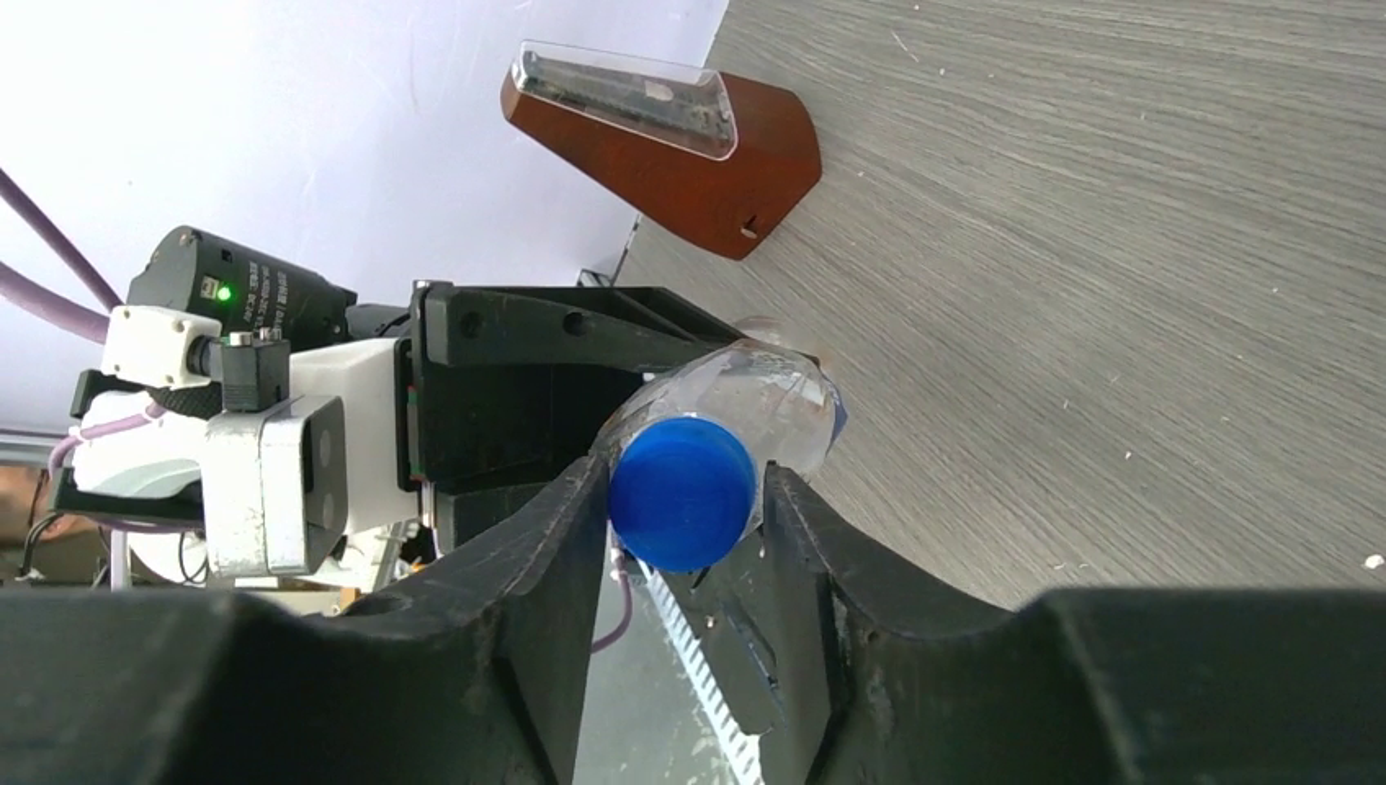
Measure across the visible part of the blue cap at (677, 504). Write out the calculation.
Real span ≈ 3.2 cm
Edges: (657, 568), (706, 420)
Apparent span = √((706 − 657)² + (568 − 420)²) = 156 px
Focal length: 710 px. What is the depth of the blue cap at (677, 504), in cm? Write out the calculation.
Distance = focal length × real span ÷ apparent span = 710 × 3.2 ÷ 156 = 14.6 cm
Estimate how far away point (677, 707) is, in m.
0.517
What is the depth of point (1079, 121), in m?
0.325
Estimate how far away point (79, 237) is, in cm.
59.9
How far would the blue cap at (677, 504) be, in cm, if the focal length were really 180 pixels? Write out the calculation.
Distance = focal length × real span ÷ apparent span = 180 × 3.2 ÷ 156 = 3.7 cm
